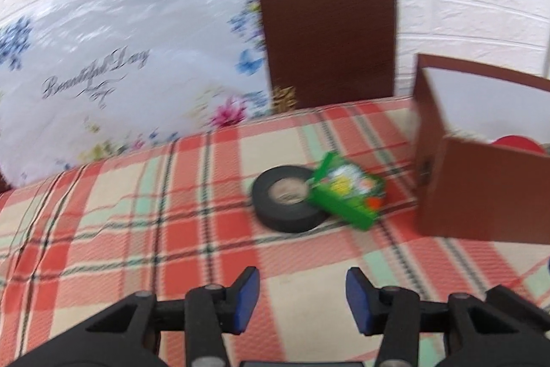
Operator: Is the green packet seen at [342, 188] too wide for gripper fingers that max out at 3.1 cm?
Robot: Yes.
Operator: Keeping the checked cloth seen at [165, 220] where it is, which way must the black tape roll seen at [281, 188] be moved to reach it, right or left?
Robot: Left.
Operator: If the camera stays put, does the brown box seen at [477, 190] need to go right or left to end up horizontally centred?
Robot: Left.
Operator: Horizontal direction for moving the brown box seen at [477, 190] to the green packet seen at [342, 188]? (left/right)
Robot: Left.
